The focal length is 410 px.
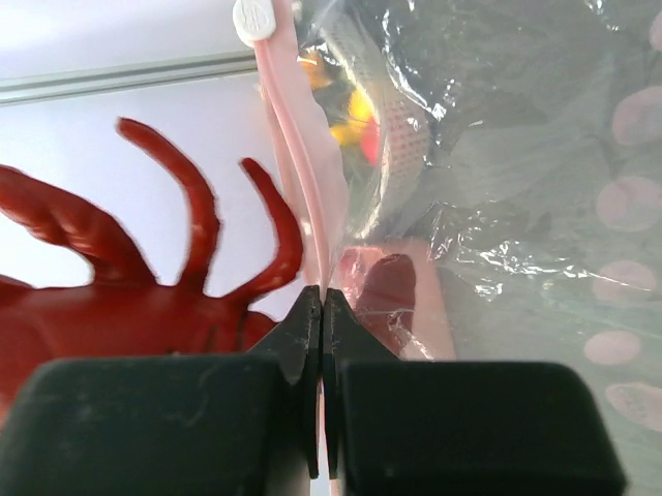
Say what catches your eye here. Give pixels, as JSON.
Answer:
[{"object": "pink zipper strip", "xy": [295, 176]}]

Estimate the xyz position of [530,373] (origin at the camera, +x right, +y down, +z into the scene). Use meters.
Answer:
(0.017, 0.011, 0.034)

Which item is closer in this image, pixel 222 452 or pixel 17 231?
pixel 222 452

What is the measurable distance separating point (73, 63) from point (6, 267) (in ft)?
1.081

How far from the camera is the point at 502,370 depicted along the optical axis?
0.035 metres

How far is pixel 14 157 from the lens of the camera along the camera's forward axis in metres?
0.624

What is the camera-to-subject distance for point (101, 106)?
0.666 m

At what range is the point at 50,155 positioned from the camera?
0.640 metres

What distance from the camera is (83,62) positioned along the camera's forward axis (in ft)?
2.031

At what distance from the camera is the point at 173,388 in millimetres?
33

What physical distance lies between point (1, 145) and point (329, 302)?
2.402ft

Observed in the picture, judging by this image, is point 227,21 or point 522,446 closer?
point 522,446

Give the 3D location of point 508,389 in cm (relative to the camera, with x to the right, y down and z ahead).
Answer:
(1.5, 1.2, 3.4)

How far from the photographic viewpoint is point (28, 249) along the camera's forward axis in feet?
2.049

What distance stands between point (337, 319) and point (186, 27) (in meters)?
0.644

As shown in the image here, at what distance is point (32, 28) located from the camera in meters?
0.517

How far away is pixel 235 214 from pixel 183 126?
177mm

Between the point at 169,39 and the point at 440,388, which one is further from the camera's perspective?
the point at 169,39
